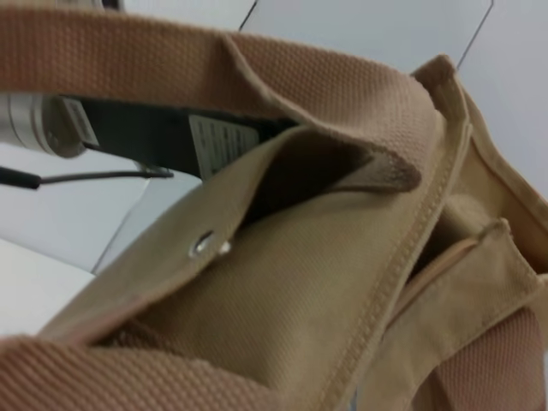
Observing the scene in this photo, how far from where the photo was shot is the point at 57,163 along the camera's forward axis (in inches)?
28.68

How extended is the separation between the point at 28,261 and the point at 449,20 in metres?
0.650

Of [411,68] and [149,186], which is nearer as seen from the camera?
[411,68]

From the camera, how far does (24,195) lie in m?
0.717

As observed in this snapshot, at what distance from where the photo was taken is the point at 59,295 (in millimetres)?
740

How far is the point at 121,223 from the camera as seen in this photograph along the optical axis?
798 millimetres

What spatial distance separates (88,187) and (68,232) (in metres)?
0.070

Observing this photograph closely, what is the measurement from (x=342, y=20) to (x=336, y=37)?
0.090ft

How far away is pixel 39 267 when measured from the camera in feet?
2.411

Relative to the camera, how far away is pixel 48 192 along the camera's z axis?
73.5 centimetres

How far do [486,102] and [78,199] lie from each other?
0.564 meters

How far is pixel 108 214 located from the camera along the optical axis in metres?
0.786

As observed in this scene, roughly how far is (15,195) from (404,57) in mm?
551

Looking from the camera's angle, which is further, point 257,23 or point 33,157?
point 257,23

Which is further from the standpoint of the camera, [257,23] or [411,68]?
[257,23]

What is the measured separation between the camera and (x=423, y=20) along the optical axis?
68.6 centimetres

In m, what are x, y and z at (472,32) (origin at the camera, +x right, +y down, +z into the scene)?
(0.237, -0.214, 0.646)

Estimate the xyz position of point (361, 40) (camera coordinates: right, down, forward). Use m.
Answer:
(0.114, -0.230, 0.723)

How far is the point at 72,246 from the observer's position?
30.14 inches

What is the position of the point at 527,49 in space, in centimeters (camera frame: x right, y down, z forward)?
(28.5, -18.1, 60.3)

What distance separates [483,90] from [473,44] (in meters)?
0.070
